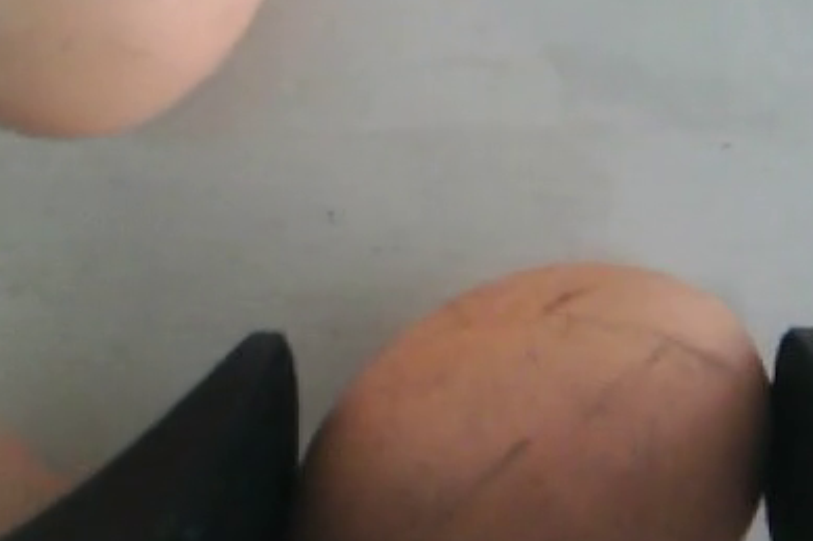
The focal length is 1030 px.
How far does the brown egg @ (531, 483) sit from the gripper fingertips?
A: 0.2 cm B: 0.4 cm C: 2.1 cm D: 1.0 cm
C: 2.1 cm

